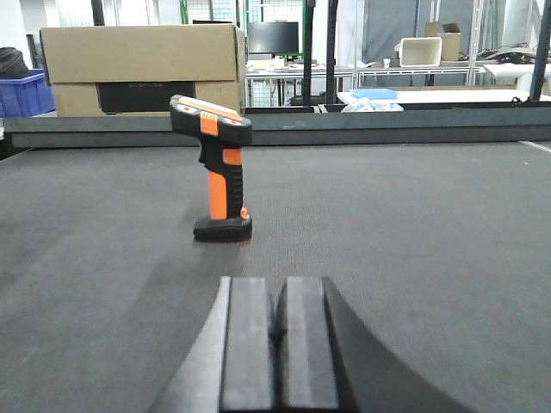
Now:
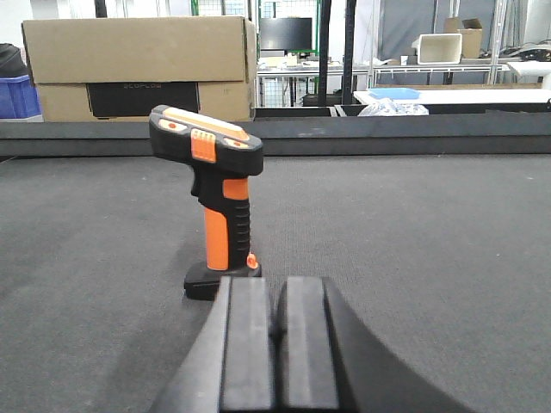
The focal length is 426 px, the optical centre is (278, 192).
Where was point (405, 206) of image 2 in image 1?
[373, 190]
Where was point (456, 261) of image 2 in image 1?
[414, 232]
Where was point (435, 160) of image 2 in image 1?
[402, 151]
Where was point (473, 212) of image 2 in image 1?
[433, 194]
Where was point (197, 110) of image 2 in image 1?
hidden
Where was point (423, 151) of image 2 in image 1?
[392, 143]
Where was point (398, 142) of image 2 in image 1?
[369, 135]
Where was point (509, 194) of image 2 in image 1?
[465, 178]
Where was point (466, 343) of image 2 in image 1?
[416, 294]
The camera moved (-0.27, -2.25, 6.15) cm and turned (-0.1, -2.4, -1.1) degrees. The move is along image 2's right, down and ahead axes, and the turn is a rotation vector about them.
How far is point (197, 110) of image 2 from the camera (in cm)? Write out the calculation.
Match in image 1: hidden, so can't triangulate
Depth ≈ 97.9 cm
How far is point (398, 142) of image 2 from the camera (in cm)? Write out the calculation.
Match in image 1: (369, 135)
Lens distortion: small
Corrected for the turn = (369, 135) rotated by (0.1, 2.4, 1.1) degrees = (389, 136)
Shift in x = 389 − 398 = -9 px, too small to triangulate
Depth ≈ 93.8 cm
